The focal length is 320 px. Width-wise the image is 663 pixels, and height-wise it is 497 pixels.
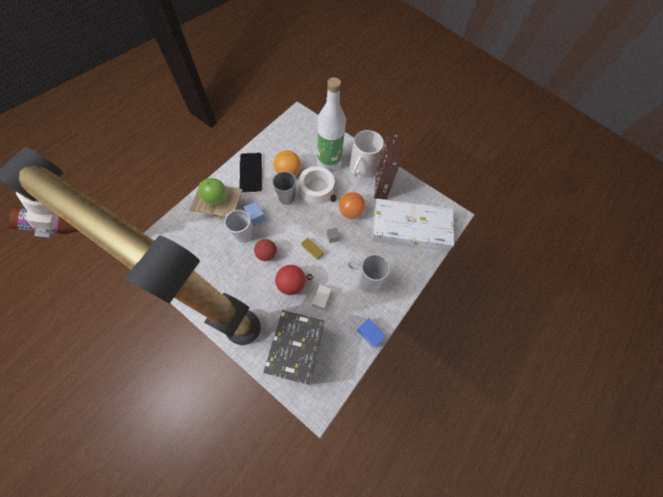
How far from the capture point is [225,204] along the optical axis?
88.3 centimetres

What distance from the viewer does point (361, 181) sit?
39.55 inches

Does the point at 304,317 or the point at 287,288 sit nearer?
the point at 304,317

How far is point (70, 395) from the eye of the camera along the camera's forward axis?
145.6cm

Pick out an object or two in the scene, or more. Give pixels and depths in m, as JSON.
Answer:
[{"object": "block", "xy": [312, 248], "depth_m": 0.890}, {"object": "box", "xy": [388, 166], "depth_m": 0.837}, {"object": "mug", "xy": [373, 270], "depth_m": 0.887}]

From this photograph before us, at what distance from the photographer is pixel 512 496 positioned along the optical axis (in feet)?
4.538

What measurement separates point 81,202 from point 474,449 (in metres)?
1.711

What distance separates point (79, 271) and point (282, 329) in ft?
5.071

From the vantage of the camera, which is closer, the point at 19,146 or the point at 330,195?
the point at 330,195

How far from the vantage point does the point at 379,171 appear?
0.915 metres

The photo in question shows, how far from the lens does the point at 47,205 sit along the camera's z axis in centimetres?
50.3

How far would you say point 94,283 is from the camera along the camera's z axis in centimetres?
165.9

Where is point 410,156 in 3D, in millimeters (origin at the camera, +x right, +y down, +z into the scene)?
(513, -600, 2078)

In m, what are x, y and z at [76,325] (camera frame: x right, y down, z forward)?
(-1.253, 0.381, 1.574)

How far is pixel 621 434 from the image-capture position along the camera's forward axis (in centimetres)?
149.7

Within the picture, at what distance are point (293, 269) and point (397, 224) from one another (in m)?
0.319

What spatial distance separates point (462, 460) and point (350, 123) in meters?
1.983

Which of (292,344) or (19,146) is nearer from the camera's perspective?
(292,344)
